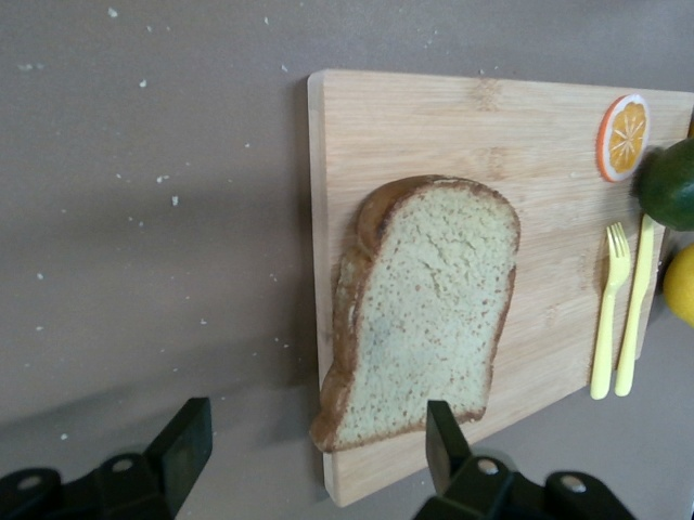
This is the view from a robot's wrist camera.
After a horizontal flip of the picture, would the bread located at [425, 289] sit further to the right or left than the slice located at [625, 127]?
Right.
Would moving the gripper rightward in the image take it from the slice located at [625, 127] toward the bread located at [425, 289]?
No.
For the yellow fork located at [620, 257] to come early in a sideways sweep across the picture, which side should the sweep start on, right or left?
Right.
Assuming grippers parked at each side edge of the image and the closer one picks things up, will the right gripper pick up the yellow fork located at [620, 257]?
Yes.
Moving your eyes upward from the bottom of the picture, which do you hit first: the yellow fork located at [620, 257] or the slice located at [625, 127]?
The yellow fork.
